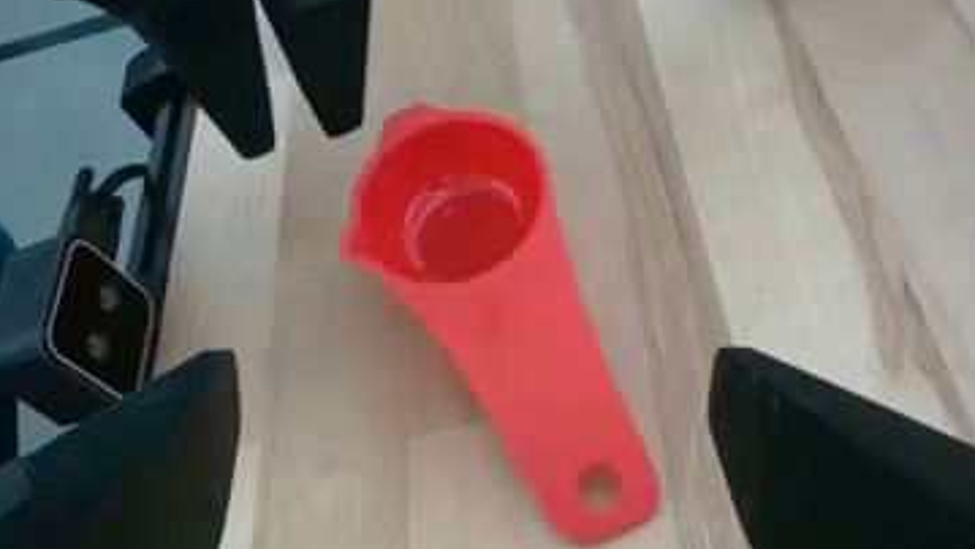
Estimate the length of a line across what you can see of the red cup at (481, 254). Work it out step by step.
Actual span ≈ 13.0 cm
Opposite edges: (385, 129), (659, 484)
Apparent span = sqrt((659 - 385)^2 + (484 - 129)^2) = 448 px
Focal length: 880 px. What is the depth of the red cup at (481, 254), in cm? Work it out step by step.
Distance from the camera = focal length * actual span / apparent span = 880 * 13.0 / 448 = 25.5 cm
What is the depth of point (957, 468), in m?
0.072
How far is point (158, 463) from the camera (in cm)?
8.0
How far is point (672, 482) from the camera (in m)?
0.217
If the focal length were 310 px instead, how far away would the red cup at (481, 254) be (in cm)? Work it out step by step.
Distance from the camera = focal length * actual span / apparent span = 310 * 13.0 / 448 = 9.0 cm
